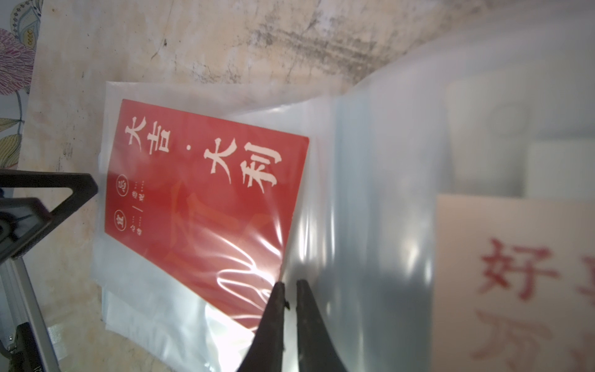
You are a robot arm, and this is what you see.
[request] Give the fingertip-relative position of the red card located at (x=203, y=176), gripper frame. Report lengths in cm. Digits only. Positive means right and up and forward.
[reply] -4.9, 3.7, 4.1
